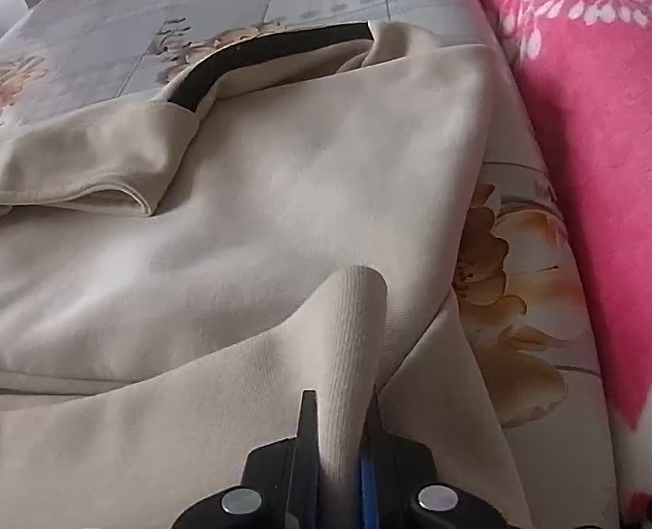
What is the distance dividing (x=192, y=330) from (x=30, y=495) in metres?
0.092

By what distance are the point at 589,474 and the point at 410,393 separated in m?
0.064

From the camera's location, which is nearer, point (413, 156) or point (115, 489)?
point (115, 489)

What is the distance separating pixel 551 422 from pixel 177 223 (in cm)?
16.5

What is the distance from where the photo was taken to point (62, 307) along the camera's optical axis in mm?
191

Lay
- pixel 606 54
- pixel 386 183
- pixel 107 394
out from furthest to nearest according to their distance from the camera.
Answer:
pixel 606 54
pixel 386 183
pixel 107 394

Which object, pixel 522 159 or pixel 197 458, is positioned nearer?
pixel 197 458

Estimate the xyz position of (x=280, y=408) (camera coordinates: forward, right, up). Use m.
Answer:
(0.141, -0.013, -0.042)

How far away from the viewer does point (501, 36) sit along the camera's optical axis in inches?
12.25

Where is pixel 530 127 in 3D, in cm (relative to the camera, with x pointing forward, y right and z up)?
(23.3, 10.4, 7.1)

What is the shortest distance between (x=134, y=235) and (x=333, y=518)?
16.7 cm

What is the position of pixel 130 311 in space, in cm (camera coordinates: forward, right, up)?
(17.1, -7.1, -1.7)

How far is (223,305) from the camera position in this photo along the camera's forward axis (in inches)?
6.55

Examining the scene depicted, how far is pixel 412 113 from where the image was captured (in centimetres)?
21.7

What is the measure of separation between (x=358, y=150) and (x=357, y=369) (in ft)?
0.402

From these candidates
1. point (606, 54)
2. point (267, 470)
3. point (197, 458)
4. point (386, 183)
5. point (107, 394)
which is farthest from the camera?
point (606, 54)

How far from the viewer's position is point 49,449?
0.517 feet

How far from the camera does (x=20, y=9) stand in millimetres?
1365

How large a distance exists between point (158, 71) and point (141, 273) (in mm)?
229

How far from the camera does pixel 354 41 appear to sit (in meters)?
0.258

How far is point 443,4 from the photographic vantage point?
0.319 meters

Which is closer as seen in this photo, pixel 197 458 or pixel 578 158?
pixel 197 458

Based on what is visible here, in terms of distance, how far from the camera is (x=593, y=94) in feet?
0.715
